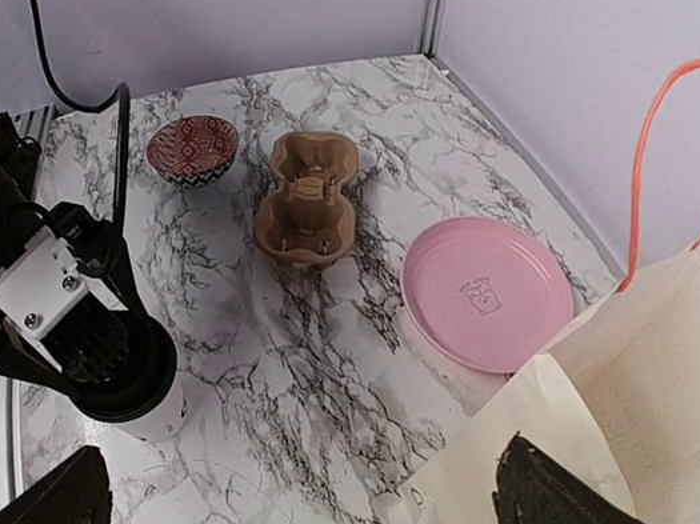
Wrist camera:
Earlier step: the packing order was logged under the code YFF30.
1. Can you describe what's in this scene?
A marble-patterned table holds a patterned bowl, a moulded cup carrier and a round plate, with a paper bag at the lower right. Black robot parts and a cable can be seen on the left. Pale panels stand behind the table.
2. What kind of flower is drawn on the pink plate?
The drawing on the pink plate isn't a flower; it looks like a small bear.
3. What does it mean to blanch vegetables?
Boil briefly, then cool in iced water.
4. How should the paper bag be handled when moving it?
Lift it gently by its handle so that the paper doesn't tear or crumple.
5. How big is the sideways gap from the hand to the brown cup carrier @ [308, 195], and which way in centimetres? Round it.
right: 1
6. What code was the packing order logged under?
The packing order was logged under the code YFF30.
